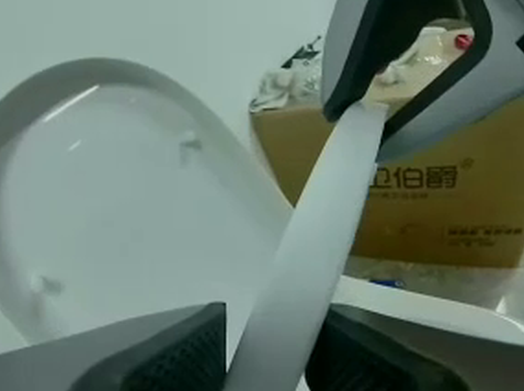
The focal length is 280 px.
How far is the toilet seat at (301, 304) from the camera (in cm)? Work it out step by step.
True span ≈ 2.3 cm
Edges: (263, 289), (325, 314)
Span in pixels = sqrt((325 - 263)^2 + (314 - 289)^2) = 67 px
Distance = focal length * true span / span in pixels = 280 * 2.3 / 67 = 9.6 cm
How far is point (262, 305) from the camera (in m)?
0.089
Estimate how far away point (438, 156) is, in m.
0.628
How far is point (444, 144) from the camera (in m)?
0.603
